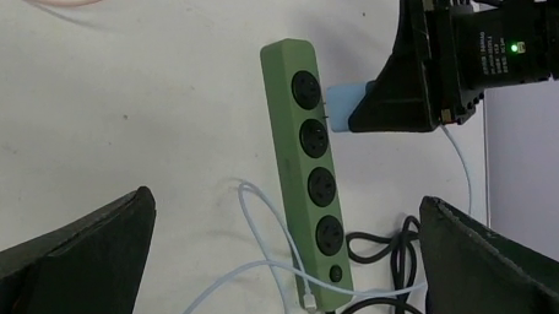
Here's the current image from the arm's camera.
- Guess the length of the green power strip. Tell me briefly.
- Maybe 21.7cm.
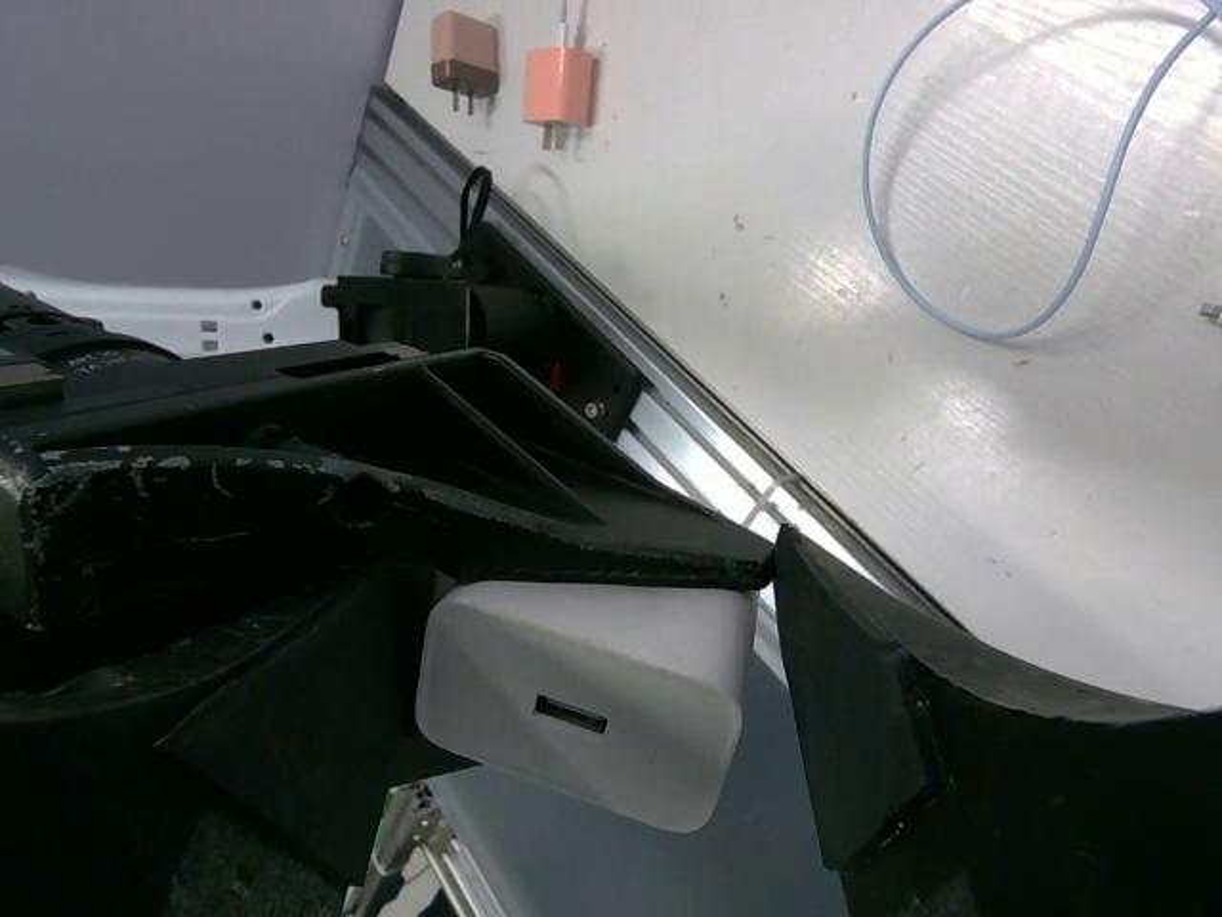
- Guess the length of the white plug block at <600, 692>. Tell me briefly.
- Maybe 5.3cm.
